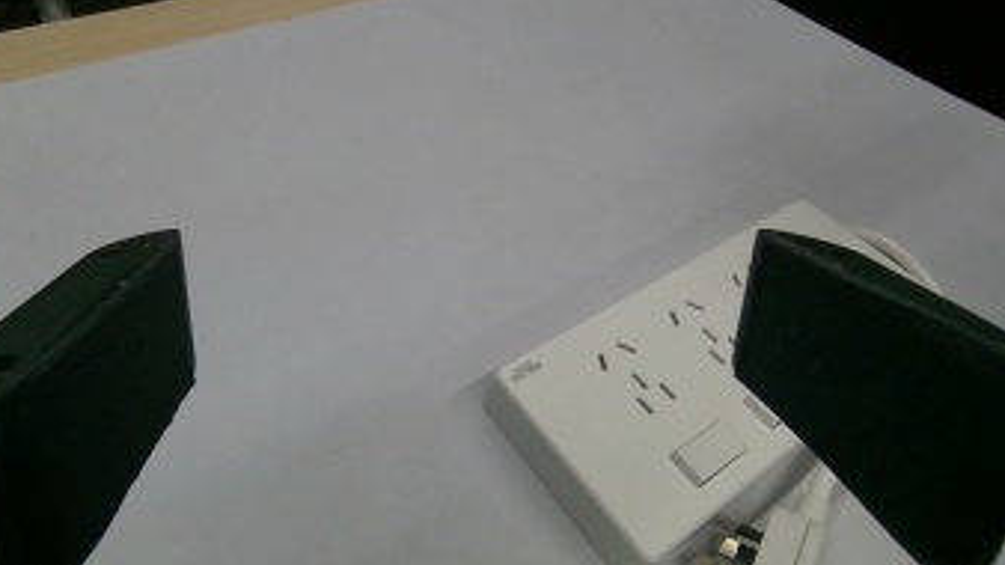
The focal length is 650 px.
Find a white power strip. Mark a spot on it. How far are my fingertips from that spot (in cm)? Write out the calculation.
Where the fingertips would meet: pixel (480, 267), depth ≈ 11.2 cm
White power strip: pixel (634, 423), depth ≈ 24.6 cm
Ahead = object depth − fingertip depth = 24.6 − 11.2 = 13.4 cm
Right of the fingertips ≈ 7.1 cm
Down from the fingertips ≈ 6.2 cm
Total distance = √(ahead² + right² + down²) = √(13.4² + 7.1² + 6.2²) = 16.4 cm
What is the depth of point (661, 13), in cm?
52.6
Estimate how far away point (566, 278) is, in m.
0.324
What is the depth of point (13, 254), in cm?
29.7
